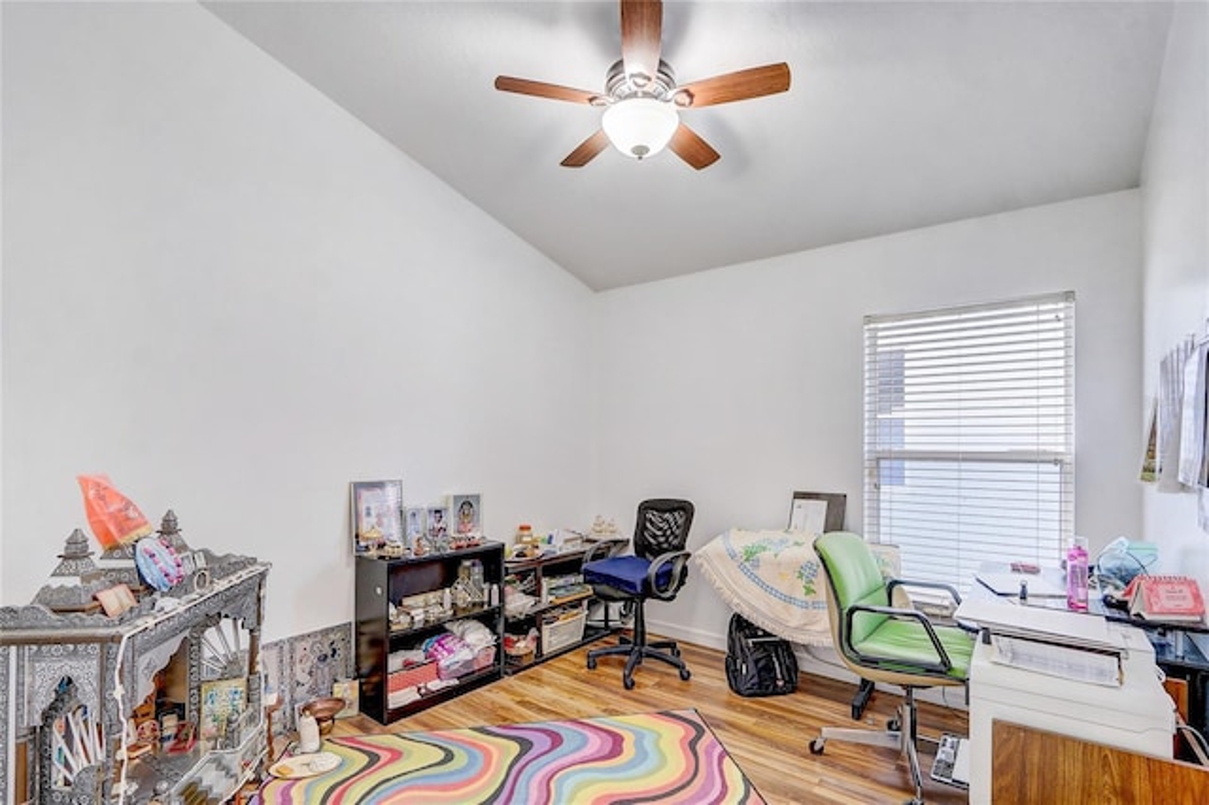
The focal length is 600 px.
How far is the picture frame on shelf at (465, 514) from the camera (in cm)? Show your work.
Edges: (465, 493), (465, 536)
Actual size ≈ 25.3 cm
Apparent size = 536 − 493 = 43 px
Depth = focal length × actual size ÷ apparent size = 600 × 25.3 ÷ 43 = 353.0 cm
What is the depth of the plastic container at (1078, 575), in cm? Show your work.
Edges: (1077, 537), (1077, 612)
Actual size ≈ 25.5 cm
Apparent size = 612 − 537 = 75 px
Depth = focal length × actual size ÷ apparent size = 600 × 25.5 ÷ 75 = 204.0 cm
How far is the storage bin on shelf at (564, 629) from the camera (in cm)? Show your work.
Edges: (584, 602), (543, 655)
Actual size ≈ 43.4 cm
Apparent size = √((584 − 543)² + (655 − 602)²) = 67 px
Depth = focal length × actual size ÷ apparent size = 600 × 43.4 ÷ 67 = 388.7 cm
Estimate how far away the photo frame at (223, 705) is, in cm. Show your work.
Edges: (221, 679), (221, 736)
Actual size ≈ 20.1 cm
Apparent size = 736 − 679 = 57 px
Depth = focal length × actual size ÷ apparent size = 600 × 20.1 ÷ 57 = 211.6 cm
